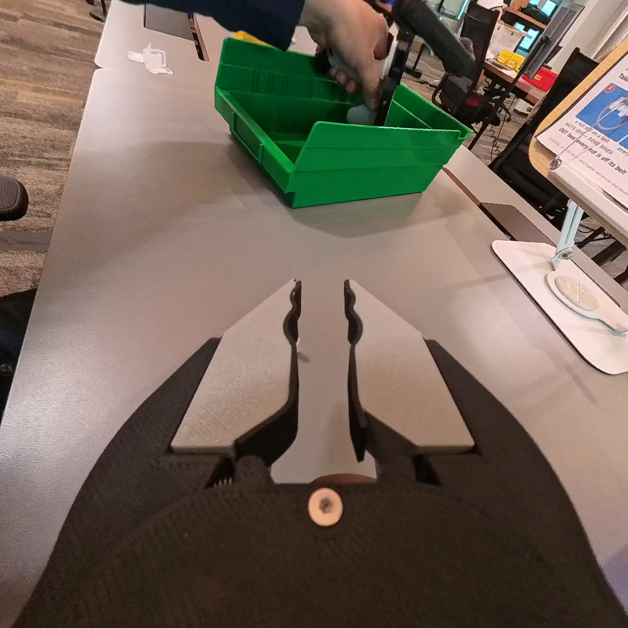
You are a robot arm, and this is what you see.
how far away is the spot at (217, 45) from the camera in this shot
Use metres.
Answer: It's roughly 0.654 m from the lens.
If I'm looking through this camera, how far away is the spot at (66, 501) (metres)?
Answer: The spot at (66, 501) sits about 0.149 m away.
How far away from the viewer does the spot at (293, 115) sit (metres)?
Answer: 0.463 m or so.
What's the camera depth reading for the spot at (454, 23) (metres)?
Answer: About 4.569 m from the camera.
